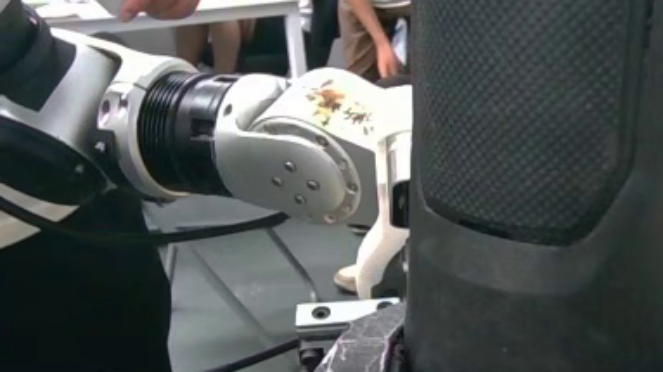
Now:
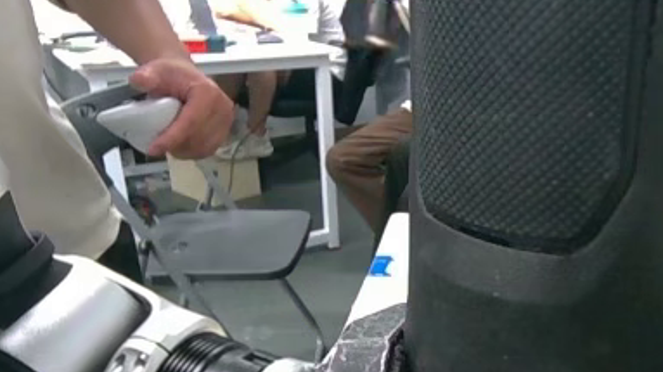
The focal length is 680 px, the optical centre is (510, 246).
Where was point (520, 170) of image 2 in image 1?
moved
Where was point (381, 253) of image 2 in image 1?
hidden
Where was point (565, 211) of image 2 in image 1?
moved
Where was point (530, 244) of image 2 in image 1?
moved
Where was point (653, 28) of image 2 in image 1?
on the gripper
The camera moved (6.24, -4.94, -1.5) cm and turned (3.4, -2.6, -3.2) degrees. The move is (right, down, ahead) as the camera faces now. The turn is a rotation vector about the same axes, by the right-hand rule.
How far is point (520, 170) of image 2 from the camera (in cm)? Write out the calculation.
Same point in image 1: it moved, so can't triangulate
Estimated depth ≈ 6.3 cm
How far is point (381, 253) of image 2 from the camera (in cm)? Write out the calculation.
Same point in image 1: hidden, so can't triangulate
Estimated depth ≈ 62.7 cm
